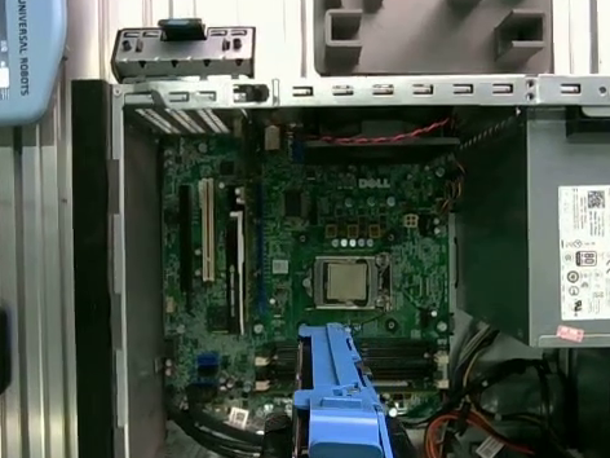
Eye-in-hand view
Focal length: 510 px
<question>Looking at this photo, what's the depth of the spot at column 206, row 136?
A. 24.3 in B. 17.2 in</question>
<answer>B</answer>
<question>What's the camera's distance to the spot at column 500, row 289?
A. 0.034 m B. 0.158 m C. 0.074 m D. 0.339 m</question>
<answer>D</answer>
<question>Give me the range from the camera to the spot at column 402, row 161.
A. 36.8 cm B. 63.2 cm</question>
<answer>A</answer>
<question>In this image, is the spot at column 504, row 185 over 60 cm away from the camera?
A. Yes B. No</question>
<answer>B</answer>
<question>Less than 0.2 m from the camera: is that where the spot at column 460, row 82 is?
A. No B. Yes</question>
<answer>A</answer>
